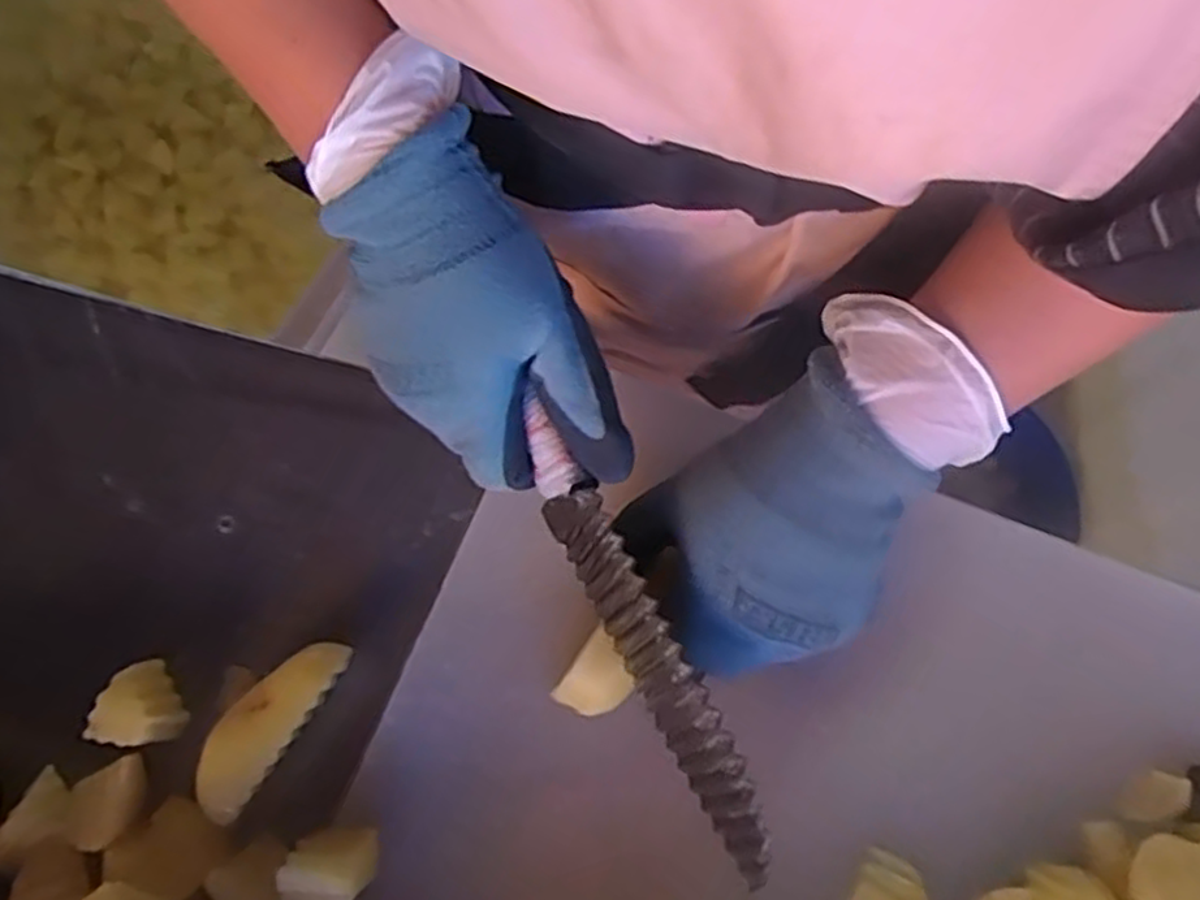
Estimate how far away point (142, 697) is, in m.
0.32
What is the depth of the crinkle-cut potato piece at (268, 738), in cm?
33.3
